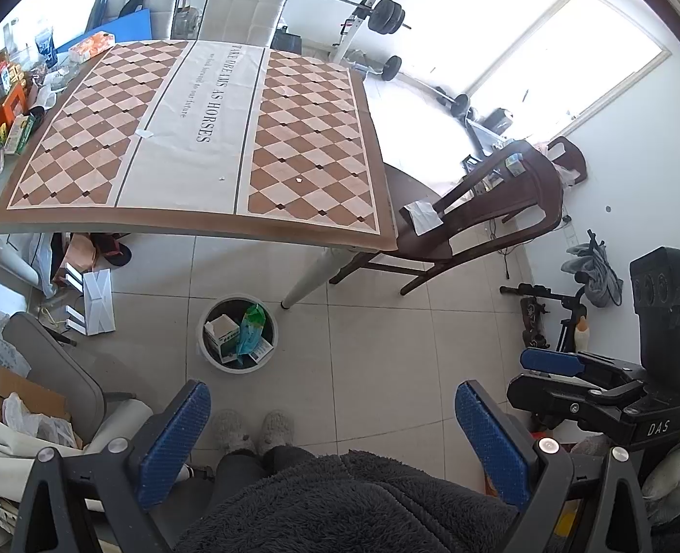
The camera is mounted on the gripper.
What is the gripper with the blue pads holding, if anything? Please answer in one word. Nothing
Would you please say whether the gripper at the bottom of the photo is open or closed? It is open.
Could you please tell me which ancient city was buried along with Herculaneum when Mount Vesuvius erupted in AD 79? Pompeii
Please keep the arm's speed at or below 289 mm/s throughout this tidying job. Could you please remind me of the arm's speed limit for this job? 289 mm/s
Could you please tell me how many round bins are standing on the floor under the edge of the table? There is one round bin.
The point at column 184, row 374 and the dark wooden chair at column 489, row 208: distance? 1.301 m
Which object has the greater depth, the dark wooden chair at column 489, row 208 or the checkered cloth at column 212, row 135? The dark wooden chair
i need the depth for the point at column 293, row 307 1.208 m
